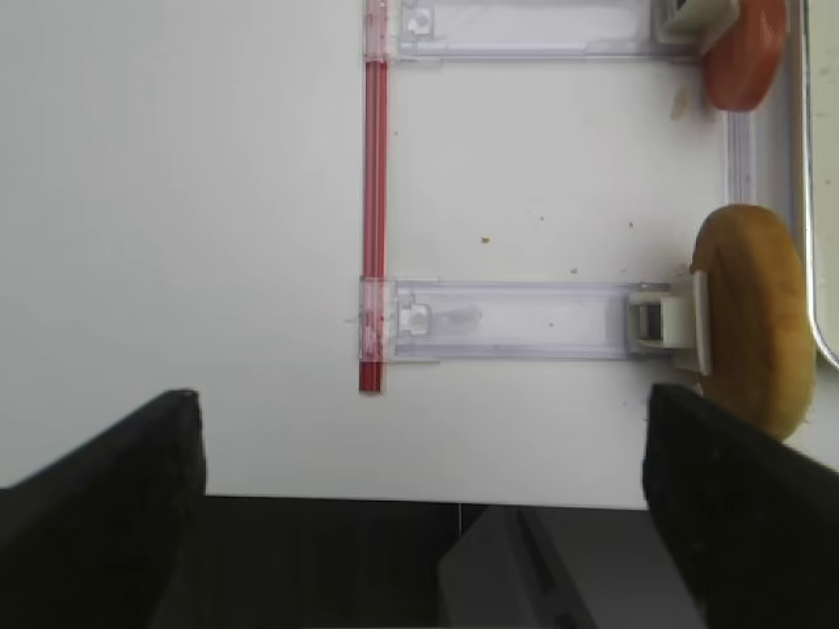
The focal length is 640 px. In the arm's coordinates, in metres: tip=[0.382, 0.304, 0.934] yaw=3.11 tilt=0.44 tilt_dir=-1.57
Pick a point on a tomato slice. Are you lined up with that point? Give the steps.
Tomato slice: pixel (741, 64)
Going straight down, the gripper lands at: (426, 372)
Offset right in the picture ≈ 0.120 m
Offset up in the picture ≈ 0.120 m
Picture right, in the arm's axes = (cos(yaw), sin(yaw)) = (cos(3.11), sin(3.11)) = (-1.000, 0.032)
Picture up, in the arm's axes = (-sin(yaw), cos(yaw)) = (-0.032, -1.000)
Move = offset right × picture right + offset up × picture up = 0.120 × (-1.000, 0.032) + 0.120 × (-0.032, -1.000) = (-0.124, -0.116) m
New position = tip + move = (0.382, 0.304) + (-0.124, -0.116) = (0.258, 0.188) m
Length of the move = √((-0.124)² + (-0.116)²) = 0.170 m
Lined up (within 0.02 m)? 0.170 ≥ 0.02, so no
